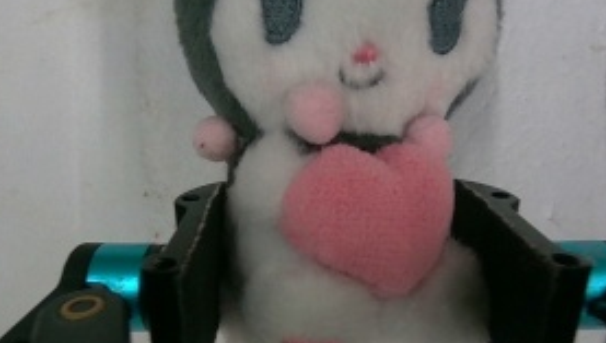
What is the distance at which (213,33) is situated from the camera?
0.08 meters

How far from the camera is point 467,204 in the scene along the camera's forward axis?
8.9 centimetres

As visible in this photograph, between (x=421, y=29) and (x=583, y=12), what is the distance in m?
0.07

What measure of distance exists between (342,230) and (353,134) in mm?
16

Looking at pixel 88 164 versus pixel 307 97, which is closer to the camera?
pixel 307 97

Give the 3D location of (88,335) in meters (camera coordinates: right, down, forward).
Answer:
(-0.028, 0.021, 0.059)

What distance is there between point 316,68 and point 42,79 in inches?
3.77

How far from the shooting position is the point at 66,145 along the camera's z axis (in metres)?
0.13

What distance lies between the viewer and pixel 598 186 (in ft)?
0.40

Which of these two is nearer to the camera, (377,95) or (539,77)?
(377,95)

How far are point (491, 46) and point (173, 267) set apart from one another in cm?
6.6

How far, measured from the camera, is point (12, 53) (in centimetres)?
13.6

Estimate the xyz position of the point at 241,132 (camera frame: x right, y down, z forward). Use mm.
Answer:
(-10, -6, 77)

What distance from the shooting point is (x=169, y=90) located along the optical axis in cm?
13.2

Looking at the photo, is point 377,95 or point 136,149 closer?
point 377,95

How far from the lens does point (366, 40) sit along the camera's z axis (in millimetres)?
77

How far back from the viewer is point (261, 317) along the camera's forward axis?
0.06m

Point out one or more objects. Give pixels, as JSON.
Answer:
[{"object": "plush doll", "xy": [353, 136]}]
